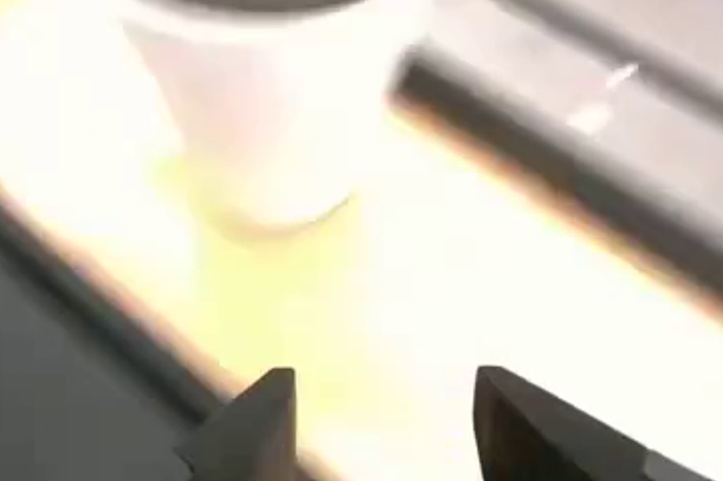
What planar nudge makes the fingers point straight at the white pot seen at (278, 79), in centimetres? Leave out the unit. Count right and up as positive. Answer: [-2.3, 4.3]
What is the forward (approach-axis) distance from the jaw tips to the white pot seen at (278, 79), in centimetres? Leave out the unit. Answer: 11.9
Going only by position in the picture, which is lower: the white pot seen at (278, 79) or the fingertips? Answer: the fingertips
